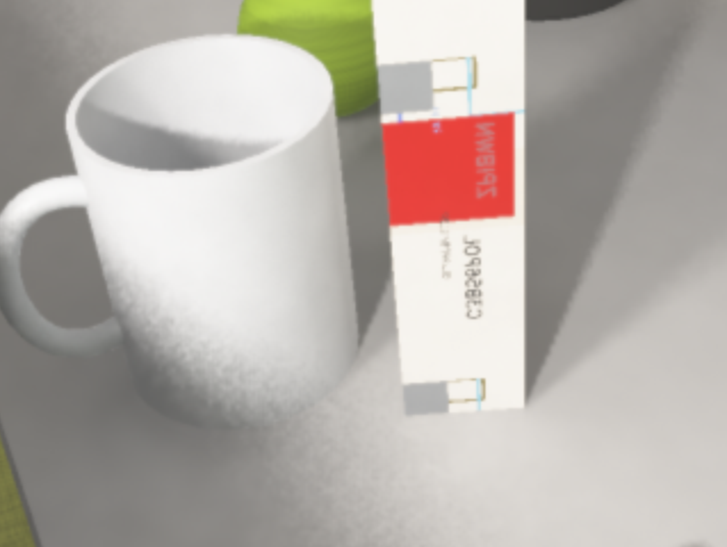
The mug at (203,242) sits 41 cm from the camera.
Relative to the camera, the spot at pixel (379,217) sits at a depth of 55 cm.
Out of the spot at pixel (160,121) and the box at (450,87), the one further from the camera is the spot at pixel (160,121).
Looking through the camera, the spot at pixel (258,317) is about 43 cm away.
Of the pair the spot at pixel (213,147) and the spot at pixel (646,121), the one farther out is the spot at pixel (646,121).
